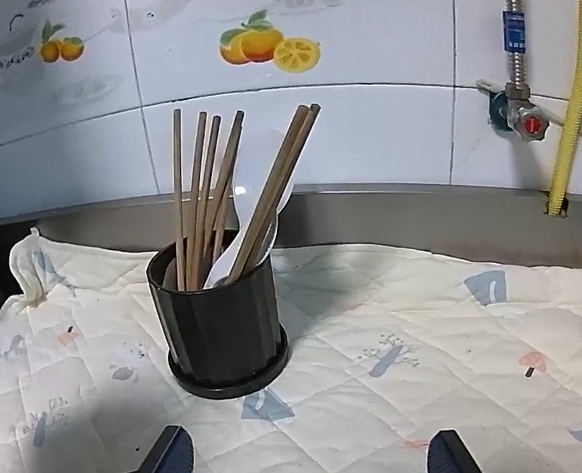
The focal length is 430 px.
1. Out of the spot at pixel 305,355 and the black ribbed utensil holder seen at 224,327, which one is the farther away?
the spot at pixel 305,355
2. Distance of the quilted cream cloth seen at 446,381 from the lens?
13.2 inches
3. What is the Euclidean distance between the spot at pixel 545,285 and the quilted cream cloth seen at 446,381?
6.8 inches
4. Work out whether the spot at pixel 411,159 or the spot at pixel 388,26 is the more distant one.
the spot at pixel 411,159
5. Could you estimate how far the spot at pixel 124,8 is from the camera?
15.6 inches
6. depth of the spot at pixel 415,78
15.7 inches
